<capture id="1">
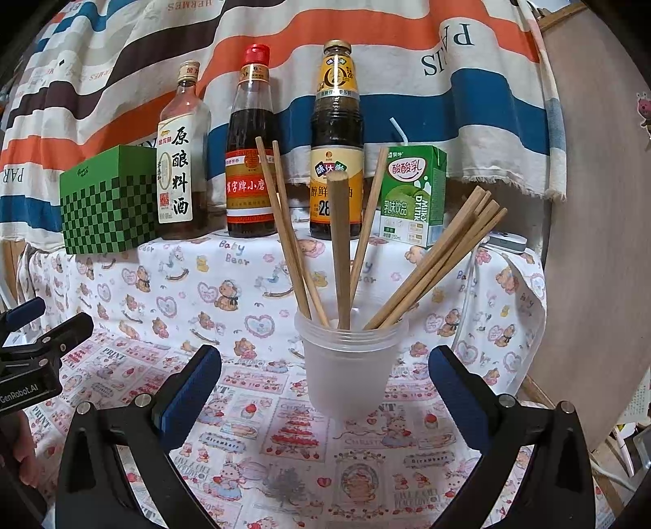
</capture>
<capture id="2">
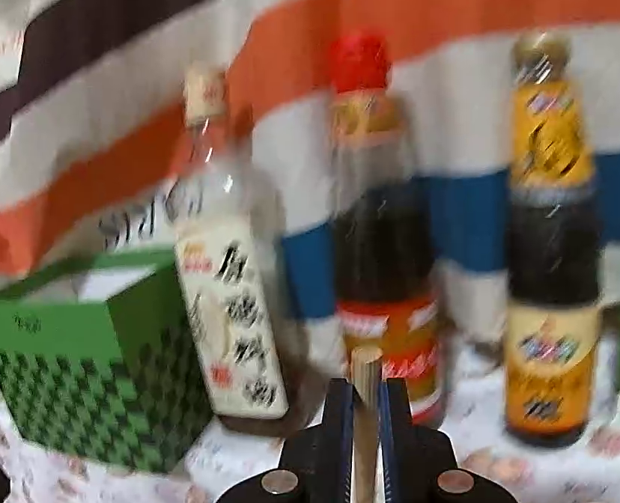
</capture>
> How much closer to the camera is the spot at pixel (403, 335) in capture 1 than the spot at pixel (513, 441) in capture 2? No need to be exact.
3 inches
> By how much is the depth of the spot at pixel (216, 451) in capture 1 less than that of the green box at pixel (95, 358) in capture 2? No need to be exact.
4 inches
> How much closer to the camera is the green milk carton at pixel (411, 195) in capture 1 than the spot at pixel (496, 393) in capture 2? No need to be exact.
3 inches
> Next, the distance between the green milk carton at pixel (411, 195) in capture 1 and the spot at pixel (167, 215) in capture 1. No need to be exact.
12 inches
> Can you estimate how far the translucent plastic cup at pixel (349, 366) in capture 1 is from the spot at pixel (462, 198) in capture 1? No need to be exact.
12 inches
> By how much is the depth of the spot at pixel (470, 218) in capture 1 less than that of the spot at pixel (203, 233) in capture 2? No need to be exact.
5 inches
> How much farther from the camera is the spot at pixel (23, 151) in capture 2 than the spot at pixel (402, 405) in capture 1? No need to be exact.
4 inches
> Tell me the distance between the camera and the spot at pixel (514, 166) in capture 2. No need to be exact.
9 inches
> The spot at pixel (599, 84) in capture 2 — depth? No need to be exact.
9 inches
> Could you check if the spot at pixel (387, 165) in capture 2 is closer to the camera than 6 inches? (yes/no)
no
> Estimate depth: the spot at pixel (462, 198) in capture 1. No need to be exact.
13 inches
